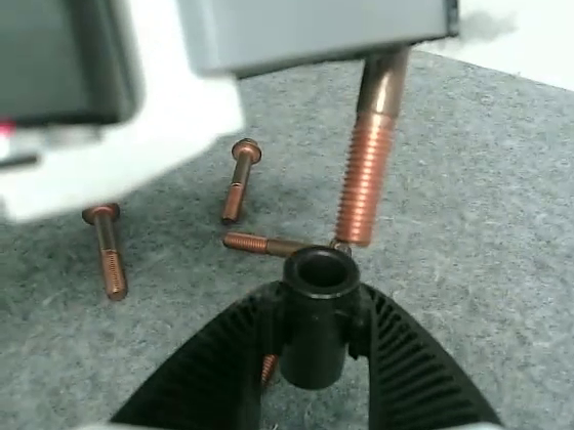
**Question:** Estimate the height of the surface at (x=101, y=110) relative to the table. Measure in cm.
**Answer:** 16.7 centimeters

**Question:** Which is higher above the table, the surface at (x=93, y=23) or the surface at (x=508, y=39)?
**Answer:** The surface at (x=93, y=23)

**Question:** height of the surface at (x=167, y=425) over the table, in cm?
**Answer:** 11.6 centimeters

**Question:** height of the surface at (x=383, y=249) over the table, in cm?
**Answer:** 0.0 centimeters

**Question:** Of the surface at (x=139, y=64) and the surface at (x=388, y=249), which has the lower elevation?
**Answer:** The surface at (x=388, y=249)

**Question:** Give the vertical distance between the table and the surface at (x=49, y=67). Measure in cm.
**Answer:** 17.2 centimeters

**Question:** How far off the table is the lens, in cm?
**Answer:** 19.2 centimeters

